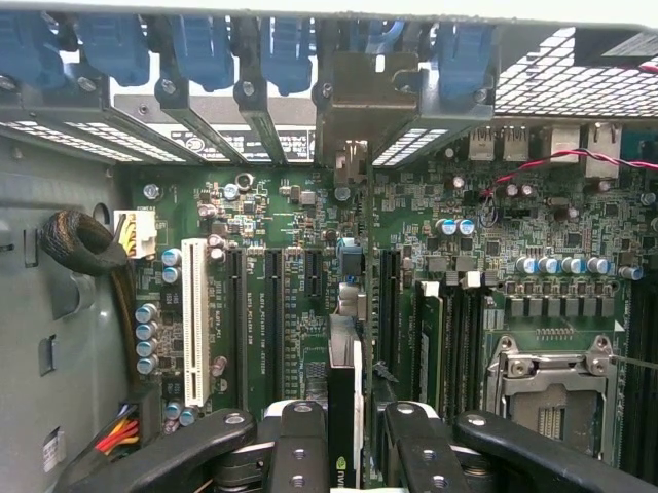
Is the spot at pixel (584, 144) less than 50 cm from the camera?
Yep.
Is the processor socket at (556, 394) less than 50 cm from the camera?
Yep.
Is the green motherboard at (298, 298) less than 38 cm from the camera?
Yep.
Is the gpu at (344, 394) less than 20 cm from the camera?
Yep.
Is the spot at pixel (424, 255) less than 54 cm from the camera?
Yep.
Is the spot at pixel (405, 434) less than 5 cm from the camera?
Nope.
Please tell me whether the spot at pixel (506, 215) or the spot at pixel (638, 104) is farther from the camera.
The spot at pixel (506, 215).
